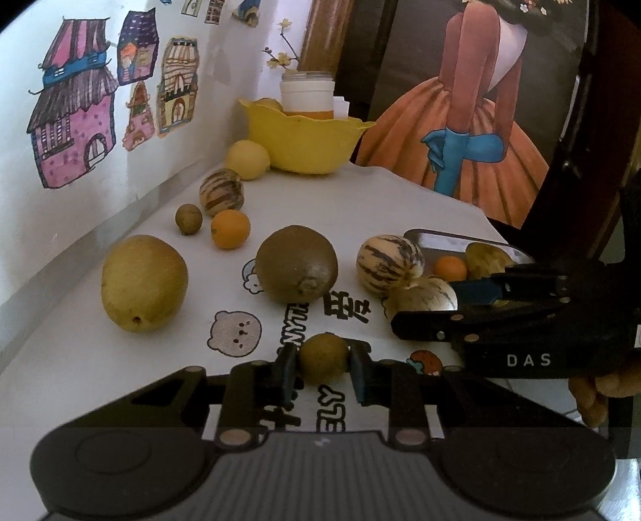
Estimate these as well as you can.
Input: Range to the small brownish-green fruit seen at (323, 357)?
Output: 0.148 m
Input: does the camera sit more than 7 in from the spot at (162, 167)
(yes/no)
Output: yes
